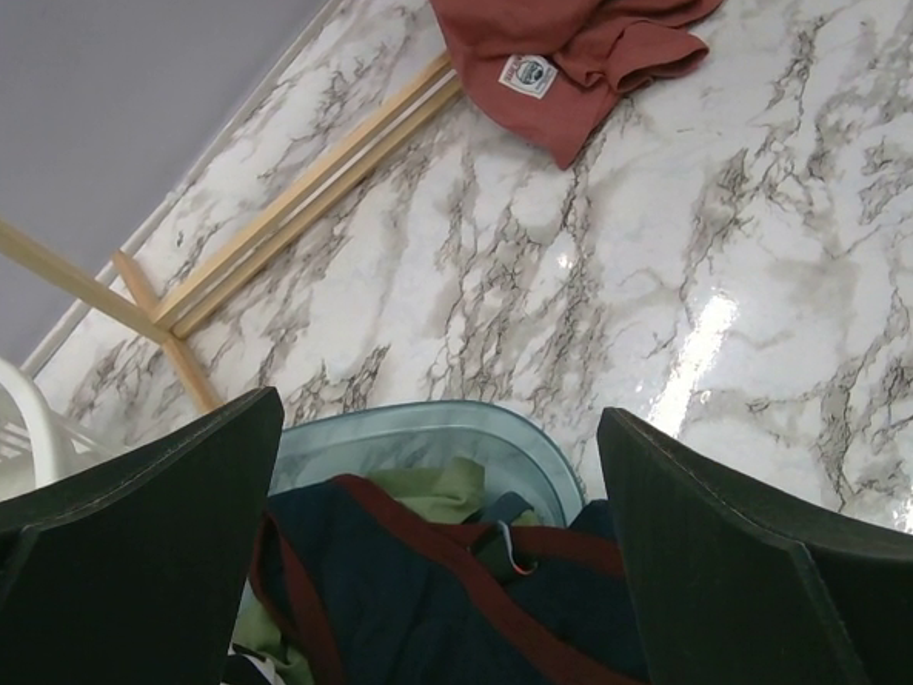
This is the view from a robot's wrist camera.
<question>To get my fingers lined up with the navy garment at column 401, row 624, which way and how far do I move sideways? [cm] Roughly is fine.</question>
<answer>2 cm left</answer>
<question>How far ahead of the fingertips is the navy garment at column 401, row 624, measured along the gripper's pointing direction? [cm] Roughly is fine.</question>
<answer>About 1 cm</answer>
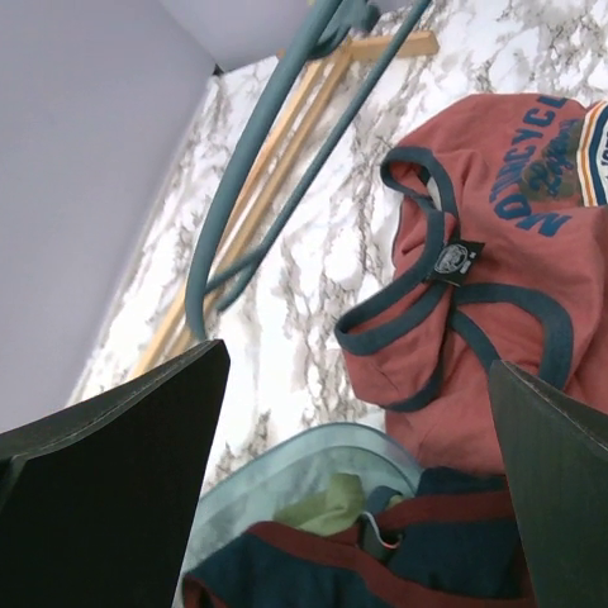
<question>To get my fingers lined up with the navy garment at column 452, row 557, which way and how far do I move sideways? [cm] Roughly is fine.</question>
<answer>5 cm right</answer>
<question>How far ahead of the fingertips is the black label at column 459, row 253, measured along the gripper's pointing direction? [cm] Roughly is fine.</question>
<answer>About 18 cm</answer>
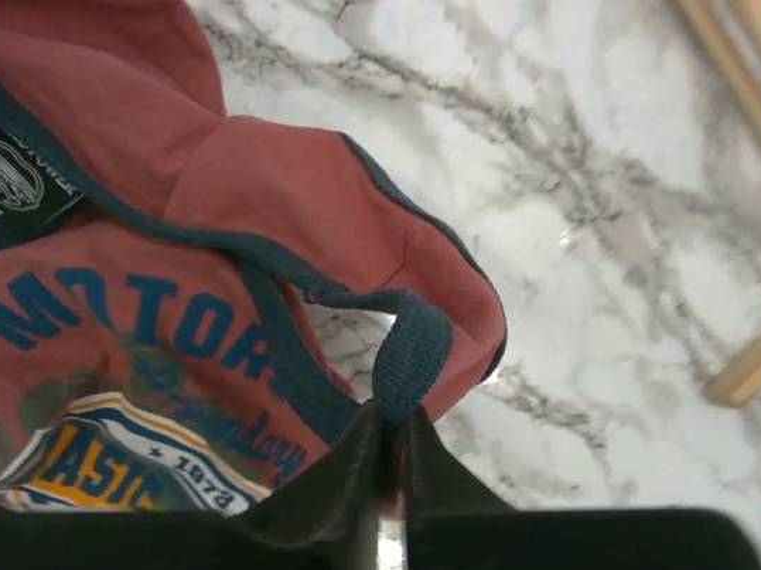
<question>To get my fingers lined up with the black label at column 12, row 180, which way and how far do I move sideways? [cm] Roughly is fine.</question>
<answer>14 cm left</answer>
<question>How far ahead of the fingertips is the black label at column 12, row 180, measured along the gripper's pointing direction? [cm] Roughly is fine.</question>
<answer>About 9 cm</answer>
